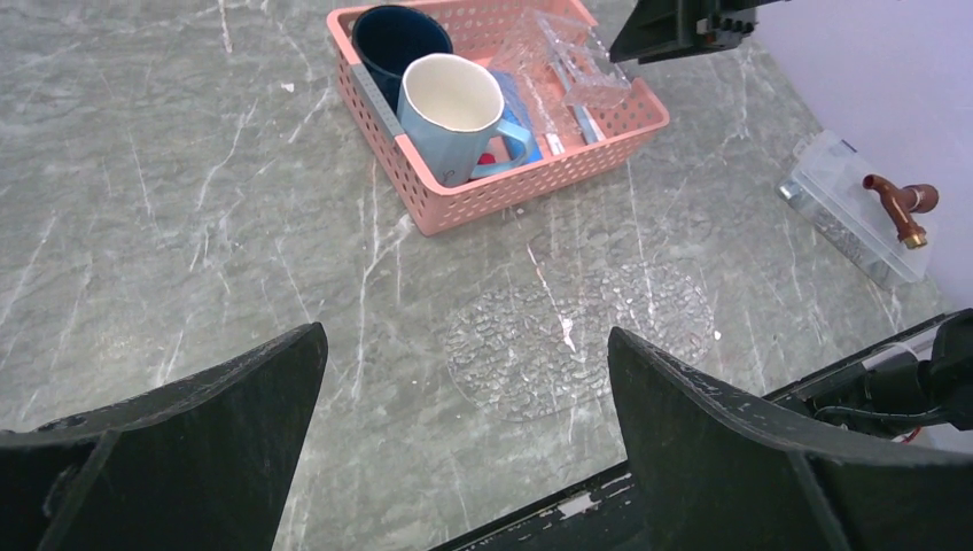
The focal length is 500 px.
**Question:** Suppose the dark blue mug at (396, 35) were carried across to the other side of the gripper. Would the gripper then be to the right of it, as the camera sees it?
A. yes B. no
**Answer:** B.

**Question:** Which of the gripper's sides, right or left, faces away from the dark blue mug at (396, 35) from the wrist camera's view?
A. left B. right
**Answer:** B.

